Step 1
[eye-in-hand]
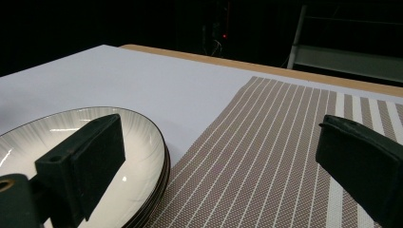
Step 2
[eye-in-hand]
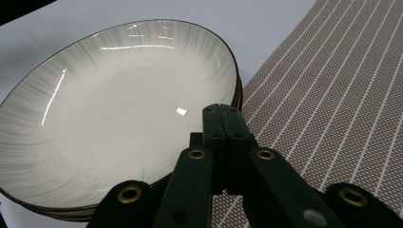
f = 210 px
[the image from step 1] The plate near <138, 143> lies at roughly 232 millimetres from the camera.
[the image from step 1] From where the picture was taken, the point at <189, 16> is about 1448 millimetres away.
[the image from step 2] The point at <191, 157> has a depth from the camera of 70 millimetres.
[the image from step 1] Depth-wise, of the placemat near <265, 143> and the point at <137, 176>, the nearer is the point at <137, 176>.
